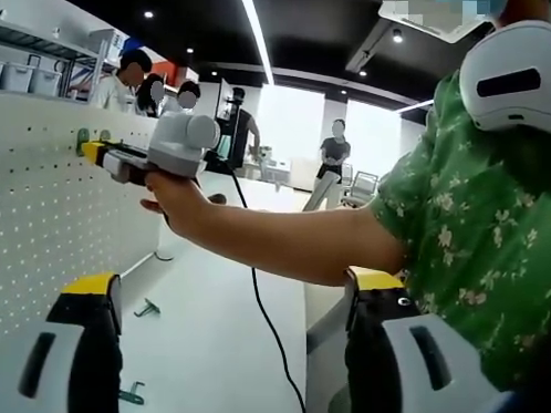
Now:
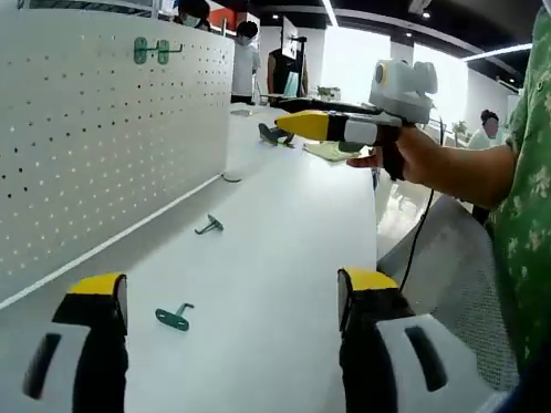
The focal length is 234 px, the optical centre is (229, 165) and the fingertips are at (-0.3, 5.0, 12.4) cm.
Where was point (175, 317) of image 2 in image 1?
[130, 394]
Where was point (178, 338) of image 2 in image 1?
[137, 411]
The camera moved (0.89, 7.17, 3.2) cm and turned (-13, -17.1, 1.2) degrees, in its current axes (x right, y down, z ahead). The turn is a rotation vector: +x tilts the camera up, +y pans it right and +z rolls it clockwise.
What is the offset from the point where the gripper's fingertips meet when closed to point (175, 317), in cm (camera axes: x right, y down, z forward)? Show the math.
Match in image 1: (130, 394)
Lens distortion: too large to triangulate
Estimated depth ≈ 22.8 cm
Right of the camera ≈ -6.3 cm
Down from the camera ≈ 17.8 cm
Offset = (right, down, depth) − fingertips = (-6.3, 17.8, 22.8) − (-0.3, 5.0, 12.4) = (-6.0, 12.8, 10.4) cm
Between the fingers? no
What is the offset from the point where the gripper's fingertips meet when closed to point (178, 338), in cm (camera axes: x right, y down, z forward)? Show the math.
Match in image 1: (137, 411)
Lens distortion: too large to triangulate
Estimated depth ≈ 21.7 cm
Right of the camera ≈ -6.0 cm
Down from the camera ≈ 20.5 cm
Offset = (right, down, depth) − fingertips = (-6.0, 20.5, 21.7) − (-0.3, 5.0, 12.4) = (-5.7, 15.5, 9.3) cm
Between the fingers? no
